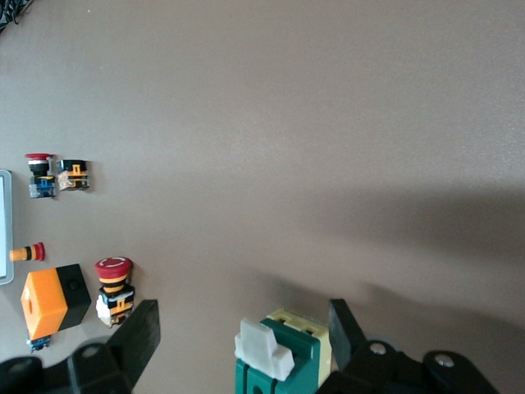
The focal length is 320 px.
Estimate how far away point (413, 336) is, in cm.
17.4
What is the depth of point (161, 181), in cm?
33.1
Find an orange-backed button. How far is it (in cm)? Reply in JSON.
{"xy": [44, 305], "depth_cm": 43.1}
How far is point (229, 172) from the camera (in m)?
0.264
